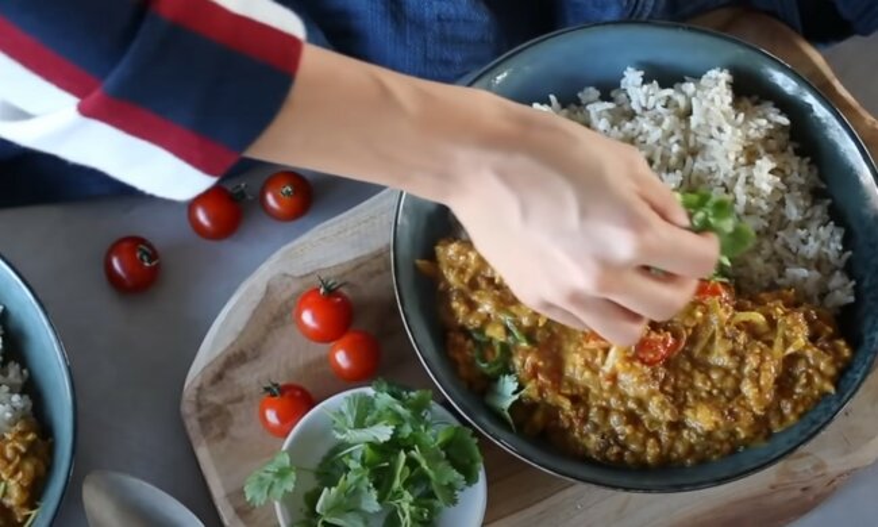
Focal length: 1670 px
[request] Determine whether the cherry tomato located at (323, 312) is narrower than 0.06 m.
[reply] Yes.
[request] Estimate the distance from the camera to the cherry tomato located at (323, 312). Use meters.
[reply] The camera is 0.790 m from the cherry tomato located at (323, 312).
